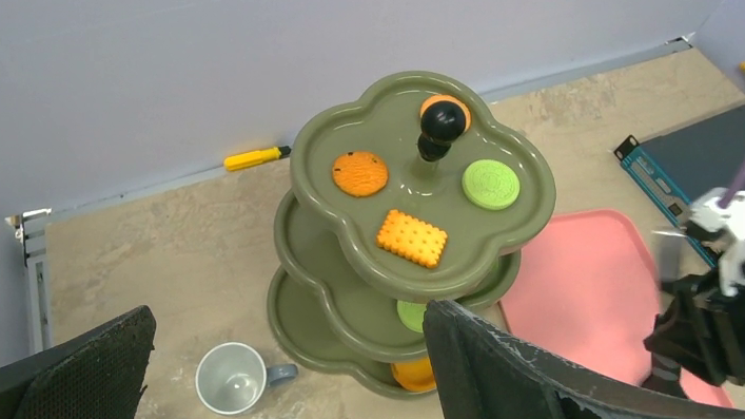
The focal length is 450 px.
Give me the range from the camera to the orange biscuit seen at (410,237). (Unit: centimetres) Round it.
The estimated depth of the orange biscuit seen at (410,237) from the camera is 33 centimetres.
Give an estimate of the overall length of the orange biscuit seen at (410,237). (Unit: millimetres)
Along its longest axis, the orange biscuit seen at (410,237) measures 47 millimetres.
